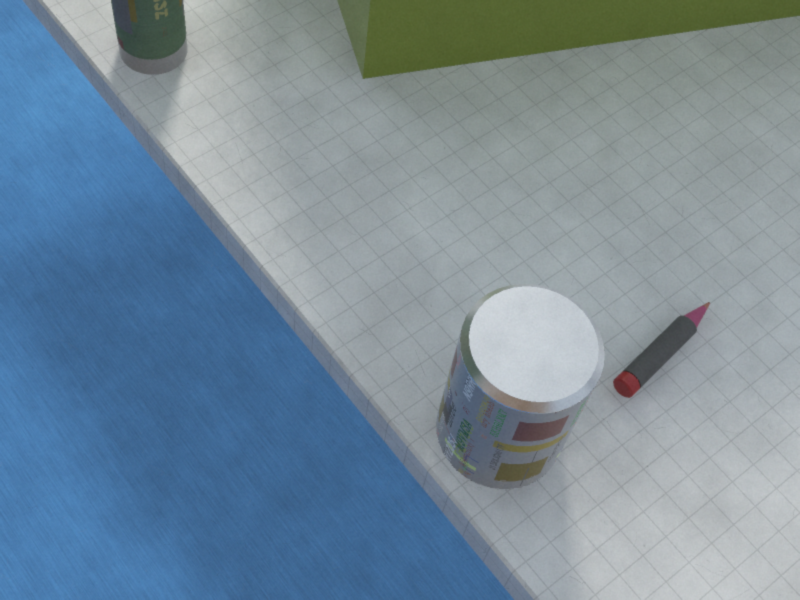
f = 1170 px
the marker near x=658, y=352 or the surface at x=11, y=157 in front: The marker near x=658, y=352
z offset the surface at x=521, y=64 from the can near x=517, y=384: 25 centimetres
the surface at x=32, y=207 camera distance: 146 centimetres
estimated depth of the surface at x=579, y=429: 69 centimetres
